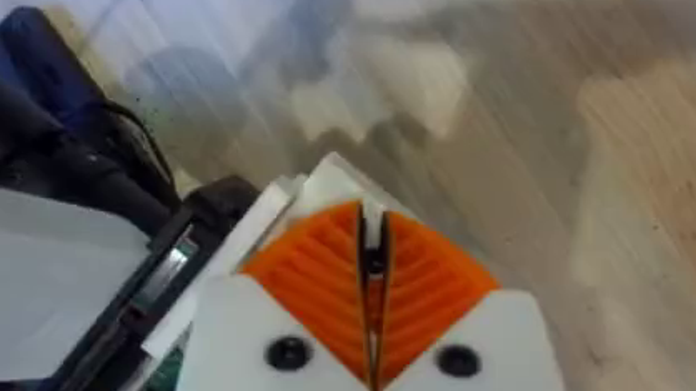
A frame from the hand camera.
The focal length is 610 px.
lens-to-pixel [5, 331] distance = 181 mm
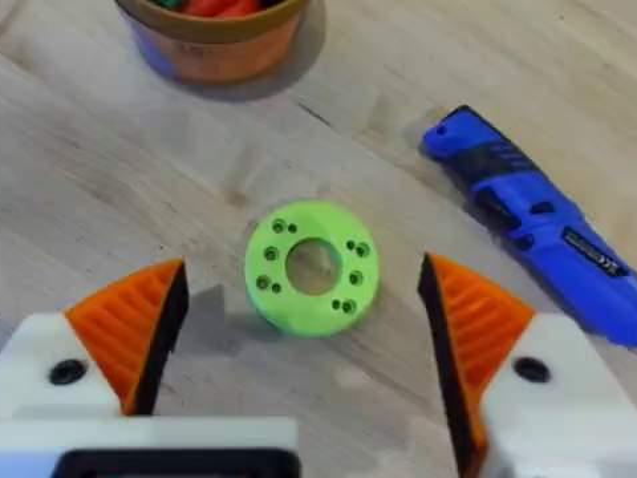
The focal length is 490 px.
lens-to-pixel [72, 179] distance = 315 mm
